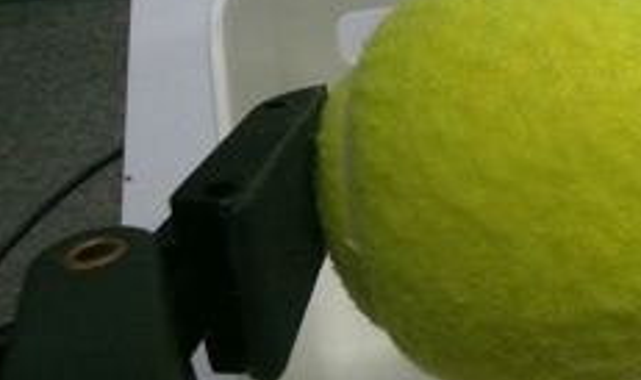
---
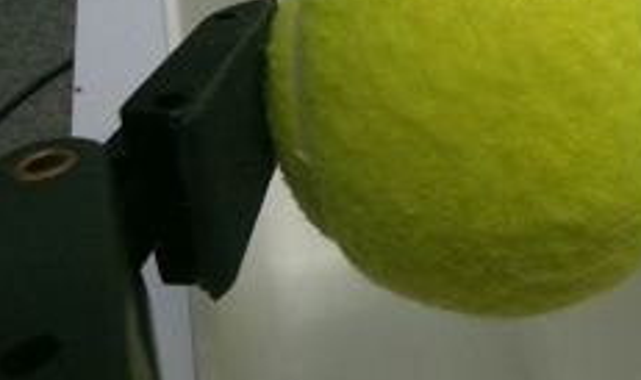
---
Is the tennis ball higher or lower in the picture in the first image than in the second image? Lower.
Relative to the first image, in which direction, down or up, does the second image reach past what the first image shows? Down.
